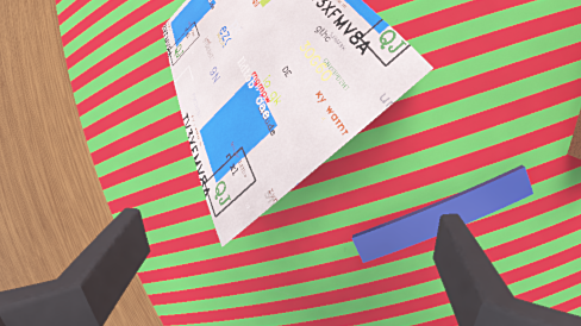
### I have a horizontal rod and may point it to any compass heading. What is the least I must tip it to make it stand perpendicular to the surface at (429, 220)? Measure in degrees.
90

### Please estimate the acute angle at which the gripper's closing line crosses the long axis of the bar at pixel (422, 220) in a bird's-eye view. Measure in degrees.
25

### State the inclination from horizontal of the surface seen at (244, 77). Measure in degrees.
35

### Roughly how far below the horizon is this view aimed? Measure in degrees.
70

